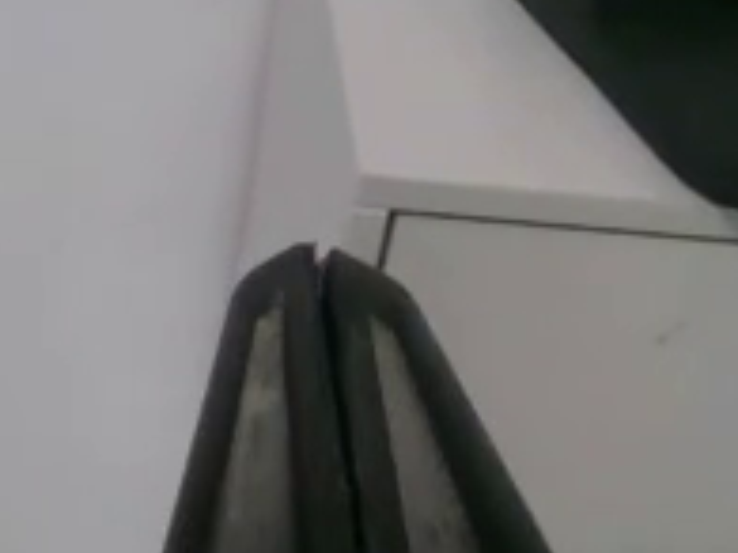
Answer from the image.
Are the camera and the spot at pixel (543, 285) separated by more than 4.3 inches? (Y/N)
Y.
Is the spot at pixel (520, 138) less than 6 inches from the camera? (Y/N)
N.
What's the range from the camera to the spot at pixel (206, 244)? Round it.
21 inches.
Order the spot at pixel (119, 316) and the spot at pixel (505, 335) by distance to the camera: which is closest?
The spot at pixel (505, 335).
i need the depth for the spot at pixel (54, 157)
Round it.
19 inches.
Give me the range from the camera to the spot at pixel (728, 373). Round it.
12 inches.
